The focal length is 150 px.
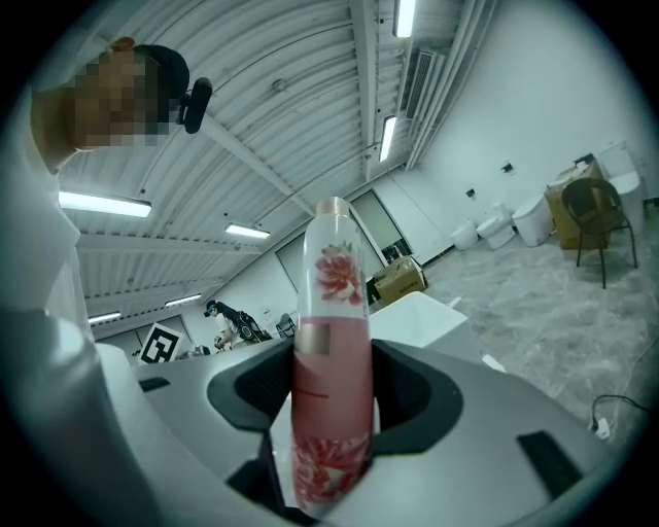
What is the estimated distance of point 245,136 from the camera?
4.550 ft

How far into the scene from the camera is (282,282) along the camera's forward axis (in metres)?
4.58

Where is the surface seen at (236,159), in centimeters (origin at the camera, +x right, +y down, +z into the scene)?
(-125.1, -134.5, 159.3)

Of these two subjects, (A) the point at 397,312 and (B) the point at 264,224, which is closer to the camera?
(A) the point at 397,312

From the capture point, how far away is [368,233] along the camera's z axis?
4250mm

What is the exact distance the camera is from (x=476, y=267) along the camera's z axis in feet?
6.48

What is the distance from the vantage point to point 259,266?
4.70 meters

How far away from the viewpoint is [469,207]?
2.84m

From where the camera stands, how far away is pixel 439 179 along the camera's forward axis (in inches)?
129.27

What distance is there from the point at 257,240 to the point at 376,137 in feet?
12.48

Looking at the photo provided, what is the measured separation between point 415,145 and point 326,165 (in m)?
2.13

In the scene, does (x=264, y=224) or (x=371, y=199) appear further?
(x=371, y=199)

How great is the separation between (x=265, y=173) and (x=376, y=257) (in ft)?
11.20

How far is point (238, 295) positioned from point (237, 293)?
81mm

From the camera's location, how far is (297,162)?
229.7 centimetres

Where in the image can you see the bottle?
(332,360)

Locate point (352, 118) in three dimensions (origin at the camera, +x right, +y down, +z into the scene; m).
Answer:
(0.303, -2.265, 1.910)

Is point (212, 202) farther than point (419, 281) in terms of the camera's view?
No
